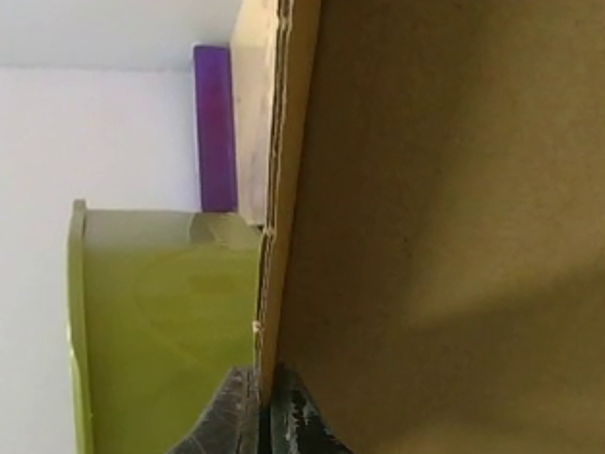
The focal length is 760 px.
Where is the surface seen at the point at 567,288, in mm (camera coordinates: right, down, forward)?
(40, 10, 117)

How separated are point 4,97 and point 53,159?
9.0 cm

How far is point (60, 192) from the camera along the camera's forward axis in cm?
84.4

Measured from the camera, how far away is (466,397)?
0.409 feet

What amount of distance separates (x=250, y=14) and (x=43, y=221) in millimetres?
317

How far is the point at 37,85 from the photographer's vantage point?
0.872 m

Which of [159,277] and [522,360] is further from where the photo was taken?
[159,277]

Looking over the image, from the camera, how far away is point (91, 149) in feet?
2.842

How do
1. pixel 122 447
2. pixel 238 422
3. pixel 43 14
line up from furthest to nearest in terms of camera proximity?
1. pixel 43 14
2. pixel 122 447
3. pixel 238 422

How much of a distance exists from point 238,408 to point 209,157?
73.4cm

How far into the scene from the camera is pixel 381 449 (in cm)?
12.8

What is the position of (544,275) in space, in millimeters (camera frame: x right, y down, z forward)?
(37, 7, 117)

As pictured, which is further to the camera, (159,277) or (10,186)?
(10,186)

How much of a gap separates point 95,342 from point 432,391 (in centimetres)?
36.7

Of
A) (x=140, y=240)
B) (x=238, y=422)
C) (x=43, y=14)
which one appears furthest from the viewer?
(x=43, y=14)

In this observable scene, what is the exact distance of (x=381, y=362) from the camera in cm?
12.0

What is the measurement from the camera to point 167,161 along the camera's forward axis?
885mm

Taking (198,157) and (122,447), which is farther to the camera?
(198,157)

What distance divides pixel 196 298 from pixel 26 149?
0.451 m

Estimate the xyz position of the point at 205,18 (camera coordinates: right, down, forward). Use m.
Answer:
(-0.103, -0.219, 0.821)

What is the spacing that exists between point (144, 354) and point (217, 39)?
1.593 feet

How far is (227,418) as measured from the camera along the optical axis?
111 millimetres

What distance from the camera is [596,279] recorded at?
11.6cm
